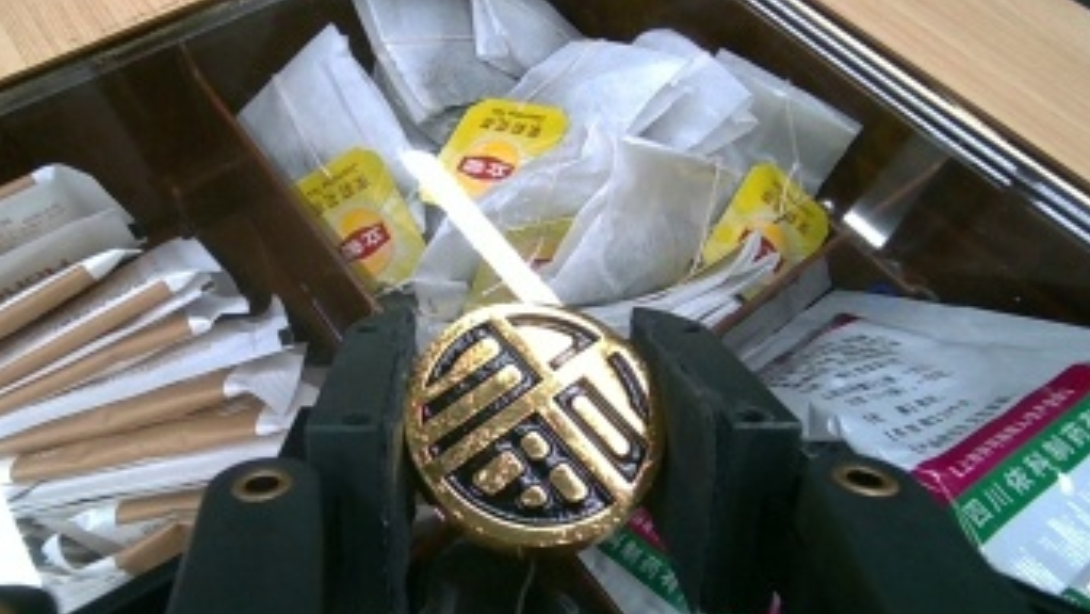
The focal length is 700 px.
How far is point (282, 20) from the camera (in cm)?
16.9
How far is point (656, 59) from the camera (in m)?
0.164
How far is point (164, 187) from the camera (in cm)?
18.0
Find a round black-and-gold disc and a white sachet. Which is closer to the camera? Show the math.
Round black-and-gold disc: pixel (535, 442), depth ~ 8.7 cm
White sachet: pixel (417, 20), depth ~ 17.8 cm
Comparison: 8.7 < 17.8
Closer: round black-and-gold disc
